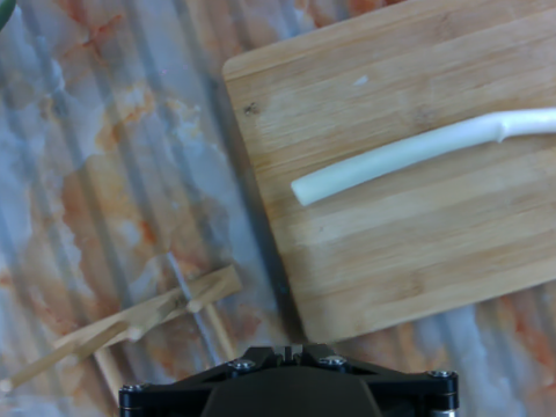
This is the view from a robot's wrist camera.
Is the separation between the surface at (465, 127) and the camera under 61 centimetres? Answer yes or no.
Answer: yes
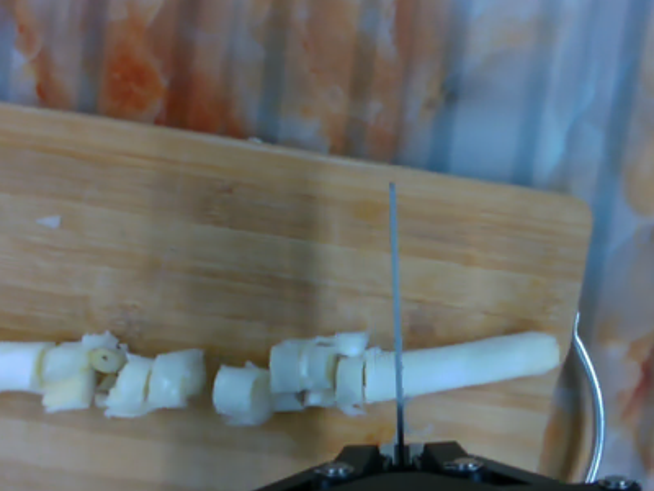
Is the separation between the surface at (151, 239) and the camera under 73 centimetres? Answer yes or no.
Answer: yes
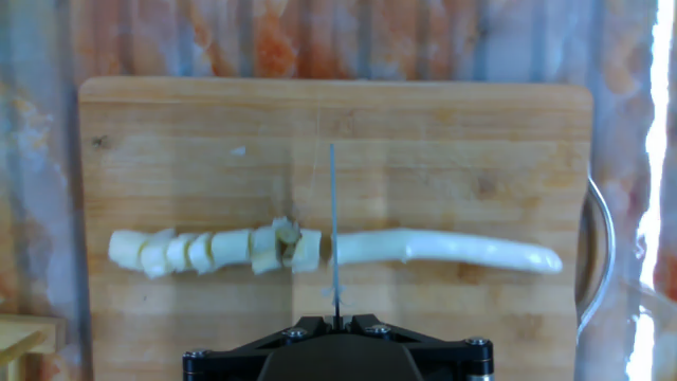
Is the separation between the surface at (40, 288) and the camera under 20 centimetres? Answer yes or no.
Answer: no
